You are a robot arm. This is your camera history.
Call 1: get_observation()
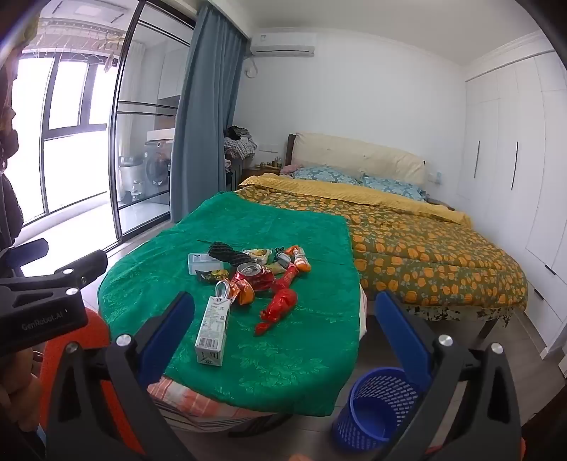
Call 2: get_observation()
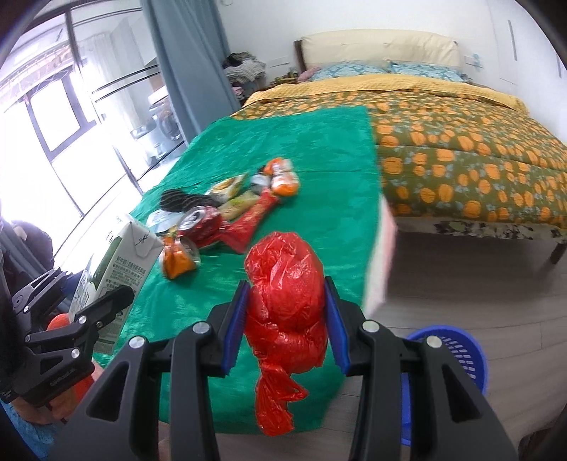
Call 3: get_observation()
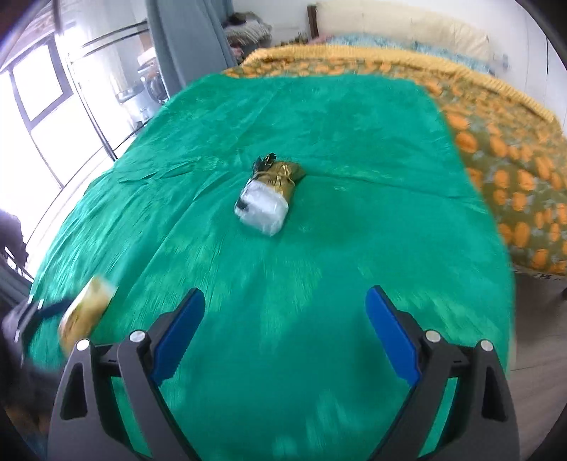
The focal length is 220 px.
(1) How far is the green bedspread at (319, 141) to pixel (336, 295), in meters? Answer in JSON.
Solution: {"answer_m": 0.19}
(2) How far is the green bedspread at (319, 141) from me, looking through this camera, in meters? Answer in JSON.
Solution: {"answer_m": 0.25}
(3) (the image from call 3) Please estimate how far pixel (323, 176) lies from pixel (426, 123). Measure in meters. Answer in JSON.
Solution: {"answer_m": 0.22}
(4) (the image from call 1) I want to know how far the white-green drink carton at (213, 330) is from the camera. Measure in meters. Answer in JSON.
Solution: {"answer_m": 0.30}
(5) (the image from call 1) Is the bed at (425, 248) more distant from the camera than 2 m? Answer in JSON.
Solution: {"answer": false}
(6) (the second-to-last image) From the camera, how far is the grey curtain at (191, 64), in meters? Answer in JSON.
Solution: {"answer_m": 1.37}
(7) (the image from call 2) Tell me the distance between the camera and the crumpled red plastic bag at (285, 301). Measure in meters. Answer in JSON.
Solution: {"answer_m": 0.10}
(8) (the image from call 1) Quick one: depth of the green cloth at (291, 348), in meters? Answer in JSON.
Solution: {"answer_m": 0.34}
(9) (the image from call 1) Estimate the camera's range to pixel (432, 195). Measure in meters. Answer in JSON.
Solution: {"answer_m": 2.40}
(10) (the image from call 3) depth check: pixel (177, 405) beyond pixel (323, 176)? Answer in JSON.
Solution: {"answer": false}
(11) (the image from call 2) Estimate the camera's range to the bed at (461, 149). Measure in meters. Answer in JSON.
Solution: {"answer_m": 0.40}
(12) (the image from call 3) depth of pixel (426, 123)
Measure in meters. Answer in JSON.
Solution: {"answer_m": 0.25}
